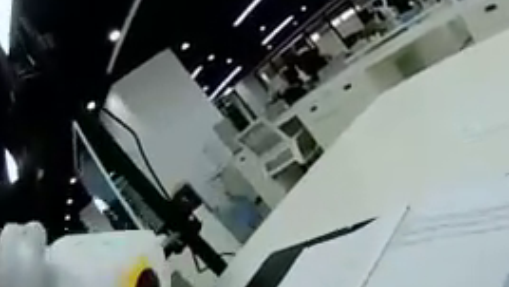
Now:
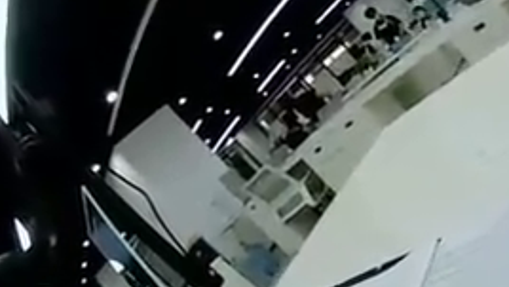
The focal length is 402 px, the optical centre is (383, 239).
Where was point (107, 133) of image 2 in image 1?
[106, 71]
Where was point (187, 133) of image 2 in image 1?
[185, 79]
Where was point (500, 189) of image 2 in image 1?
[475, 165]
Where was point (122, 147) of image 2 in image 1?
[119, 86]
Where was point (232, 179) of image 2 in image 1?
[226, 129]
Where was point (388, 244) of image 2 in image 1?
[361, 206]
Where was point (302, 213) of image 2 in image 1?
[290, 169]
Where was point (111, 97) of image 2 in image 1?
[113, 36]
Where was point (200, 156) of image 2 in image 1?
[196, 103]
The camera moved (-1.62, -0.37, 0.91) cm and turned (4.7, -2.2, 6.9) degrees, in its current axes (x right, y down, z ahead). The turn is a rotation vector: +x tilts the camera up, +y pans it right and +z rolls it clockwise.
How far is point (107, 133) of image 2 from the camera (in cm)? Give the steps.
In image 1: (106, 71)
Lens distortion: too large to triangulate
Estimated depth: about 392.0 cm
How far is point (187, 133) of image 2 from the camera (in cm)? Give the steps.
In image 1: (185, 79)
Lens distortion: too large to triangulate
Estimated depth: about 451.5 cm
